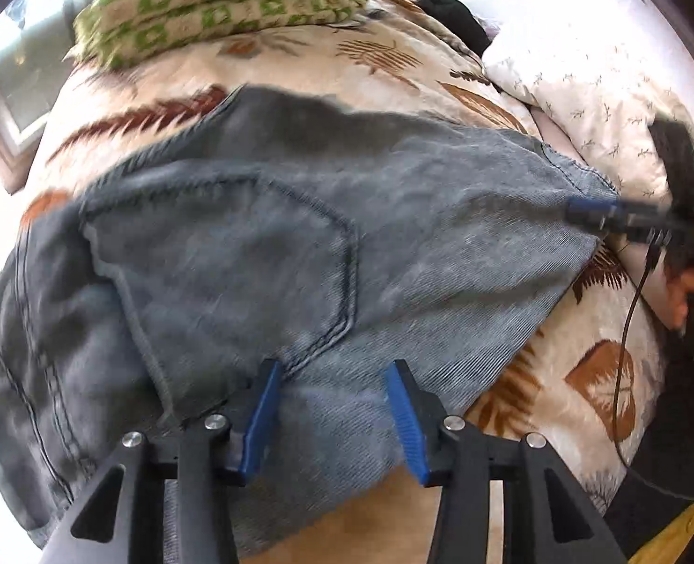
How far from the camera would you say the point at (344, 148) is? 17.4 centimeters
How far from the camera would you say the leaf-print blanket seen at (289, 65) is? 25.2 centimeters
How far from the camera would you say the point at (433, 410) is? 8.2 centimeters
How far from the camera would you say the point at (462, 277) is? 14.6 centimeters
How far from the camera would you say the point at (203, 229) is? 11.6 centimeters
